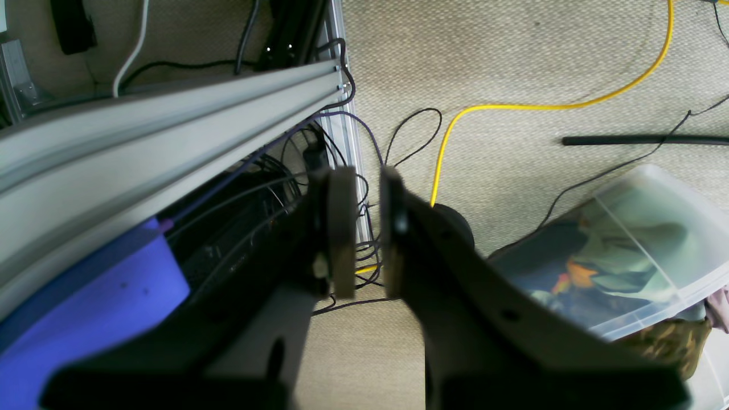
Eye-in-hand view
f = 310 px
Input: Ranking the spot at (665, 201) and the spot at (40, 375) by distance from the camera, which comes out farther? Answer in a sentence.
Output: Seen from the camera, of the spot at (665, 201) and the spot at (40, 375) the further one is the spot at (665, 201).
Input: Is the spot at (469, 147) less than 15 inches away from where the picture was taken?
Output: Nope.
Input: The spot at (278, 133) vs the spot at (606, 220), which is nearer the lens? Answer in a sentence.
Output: Depth-wise, of the spot at (278, 133) and the spot at (606, 220), the nearer is the spot at (278, 133).
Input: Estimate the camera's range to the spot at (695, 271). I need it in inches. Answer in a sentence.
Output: The estimated depth of the spot at (695, 271) from the camera is 17.1 inches.
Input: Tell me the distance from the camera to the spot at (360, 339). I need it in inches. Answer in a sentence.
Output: Along the camera's viewing axis, the spot at (360, 339) is 38.3 inches out.
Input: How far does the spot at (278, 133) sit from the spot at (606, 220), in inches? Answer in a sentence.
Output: The distance of the spot at (606, 220) from the spot at (278, 133) is about 24.1 inches.
